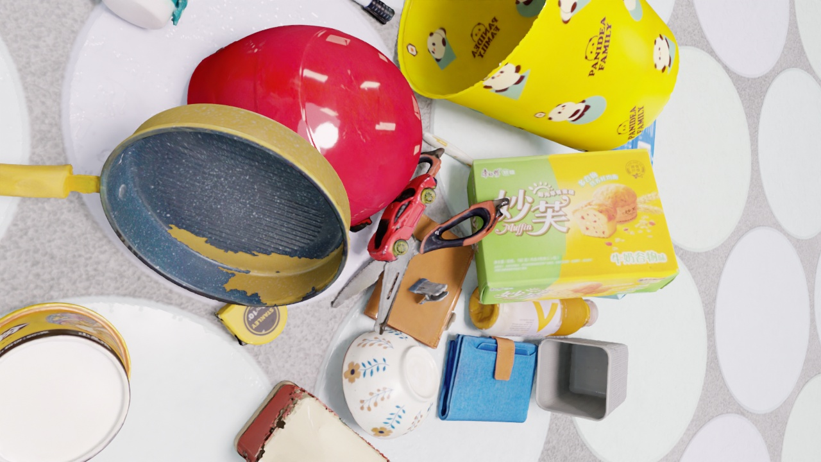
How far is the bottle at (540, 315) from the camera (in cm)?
74.6
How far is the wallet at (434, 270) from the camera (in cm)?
67.4
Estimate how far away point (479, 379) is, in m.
0.70
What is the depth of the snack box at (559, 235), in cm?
67.1
